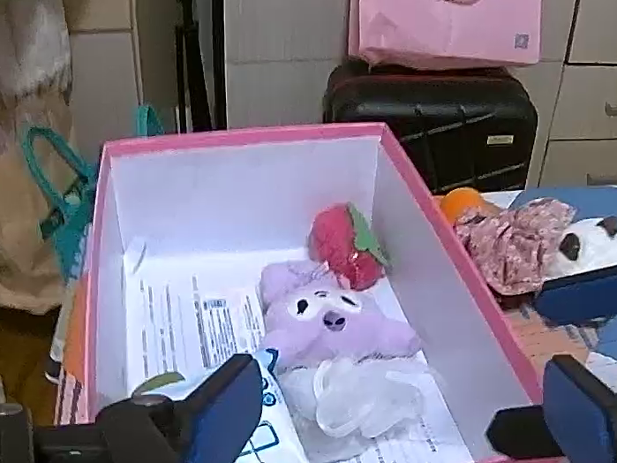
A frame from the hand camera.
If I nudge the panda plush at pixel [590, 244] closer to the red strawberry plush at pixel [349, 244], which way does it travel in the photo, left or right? left
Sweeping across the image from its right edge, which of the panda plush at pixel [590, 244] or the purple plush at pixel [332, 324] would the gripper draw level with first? the panda plush
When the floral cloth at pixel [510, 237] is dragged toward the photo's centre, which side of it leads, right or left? left
